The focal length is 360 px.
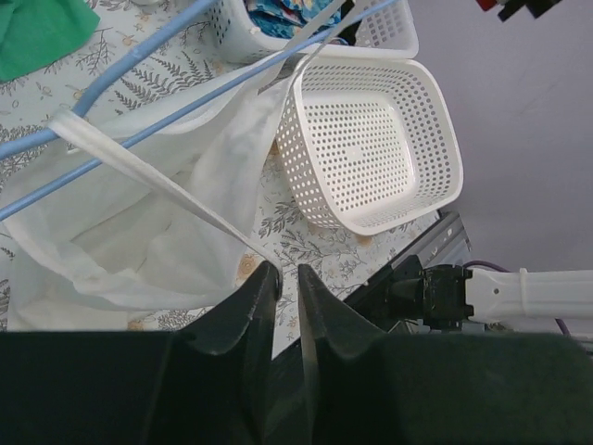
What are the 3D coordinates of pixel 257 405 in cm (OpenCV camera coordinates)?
(-0.8, 4.3, 8.7)

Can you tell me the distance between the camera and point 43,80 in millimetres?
337

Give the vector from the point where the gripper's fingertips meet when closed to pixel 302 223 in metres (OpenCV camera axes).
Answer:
(0.020, -0.021, 0.353)

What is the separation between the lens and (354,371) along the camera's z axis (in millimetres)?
43

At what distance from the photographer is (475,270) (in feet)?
1.503

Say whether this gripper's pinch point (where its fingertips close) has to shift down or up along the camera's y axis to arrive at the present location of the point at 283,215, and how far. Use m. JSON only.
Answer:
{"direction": "up", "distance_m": 0.032}

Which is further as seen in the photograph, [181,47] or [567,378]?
[181,47]

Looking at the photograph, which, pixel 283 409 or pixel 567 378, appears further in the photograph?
pixel 283 409

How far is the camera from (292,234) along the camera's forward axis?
0.488 meters

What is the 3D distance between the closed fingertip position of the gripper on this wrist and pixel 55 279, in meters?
0.245

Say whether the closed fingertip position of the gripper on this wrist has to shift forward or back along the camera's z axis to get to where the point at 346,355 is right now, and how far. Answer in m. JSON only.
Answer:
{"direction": "back", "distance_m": 0.108}

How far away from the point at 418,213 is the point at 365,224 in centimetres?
9.4

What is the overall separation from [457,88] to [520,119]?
121mm

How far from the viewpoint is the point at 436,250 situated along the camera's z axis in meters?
0.698

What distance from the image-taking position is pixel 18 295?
295 mm

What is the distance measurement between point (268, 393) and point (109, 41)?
1.405 ft

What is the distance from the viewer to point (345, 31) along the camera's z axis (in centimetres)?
56.5

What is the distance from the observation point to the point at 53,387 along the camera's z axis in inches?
1.18

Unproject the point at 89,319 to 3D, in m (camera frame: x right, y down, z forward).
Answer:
(-0.177, 0.083, 0.320)

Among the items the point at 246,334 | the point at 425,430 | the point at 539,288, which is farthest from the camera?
the point at 539,288

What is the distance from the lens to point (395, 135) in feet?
2.187

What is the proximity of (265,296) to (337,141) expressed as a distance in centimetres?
49.1

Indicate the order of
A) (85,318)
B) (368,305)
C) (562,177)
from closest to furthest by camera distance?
(85,318)
(368,305)
(562,177)

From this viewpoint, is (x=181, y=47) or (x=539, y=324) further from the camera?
(x=539, y=324)

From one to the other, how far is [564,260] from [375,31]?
52.9 centimetres

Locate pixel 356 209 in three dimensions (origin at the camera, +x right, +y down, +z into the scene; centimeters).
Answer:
(10.4, -2.5, 56.6)

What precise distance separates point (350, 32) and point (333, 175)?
0.236 m
